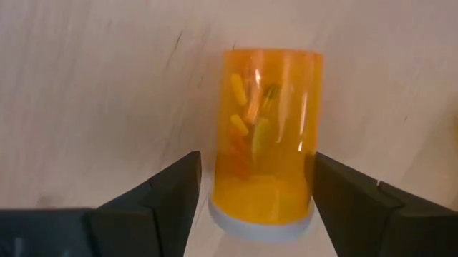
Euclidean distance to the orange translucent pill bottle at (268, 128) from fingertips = 25 millimetres
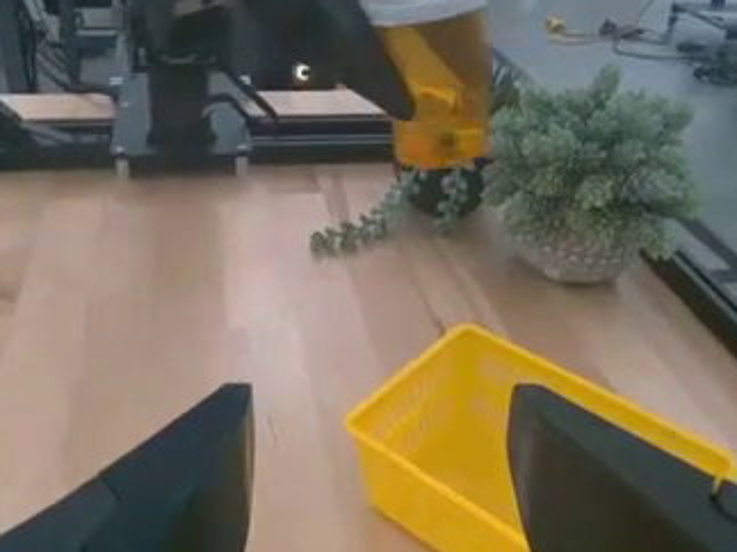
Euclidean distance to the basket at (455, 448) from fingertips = 314 millimetres
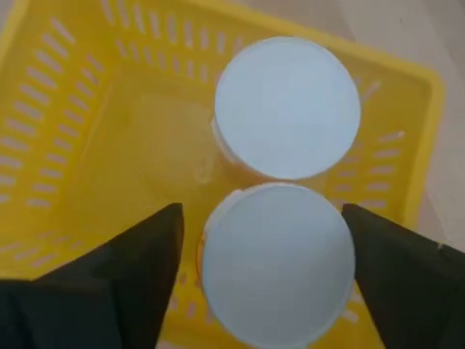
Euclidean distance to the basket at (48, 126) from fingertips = 97 millimetres
